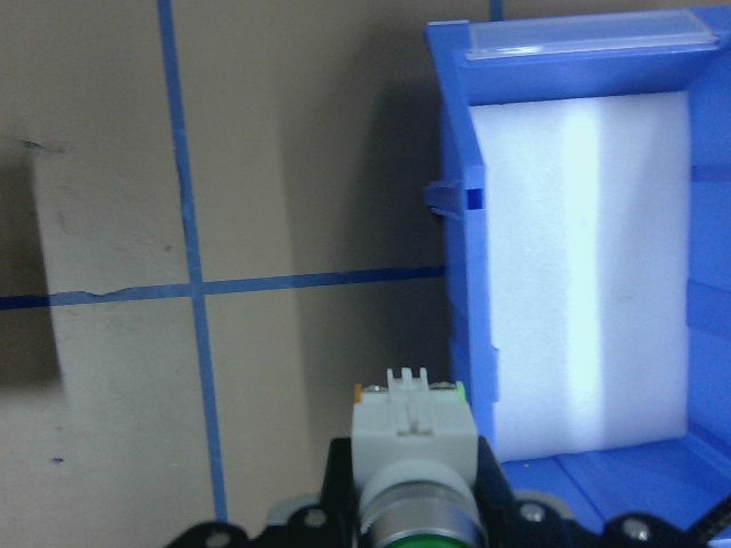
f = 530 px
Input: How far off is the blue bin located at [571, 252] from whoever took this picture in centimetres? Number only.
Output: 39.6
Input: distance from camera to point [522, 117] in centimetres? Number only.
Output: 37.9
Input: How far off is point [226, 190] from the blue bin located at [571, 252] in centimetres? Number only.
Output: 26.2
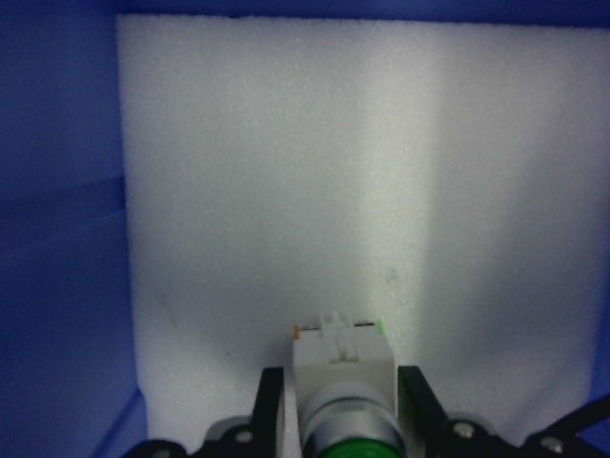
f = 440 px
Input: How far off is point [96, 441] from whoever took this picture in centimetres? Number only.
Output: 15.2
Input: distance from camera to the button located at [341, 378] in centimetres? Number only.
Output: 13.5
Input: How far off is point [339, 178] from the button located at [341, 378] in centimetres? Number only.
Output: 7.2
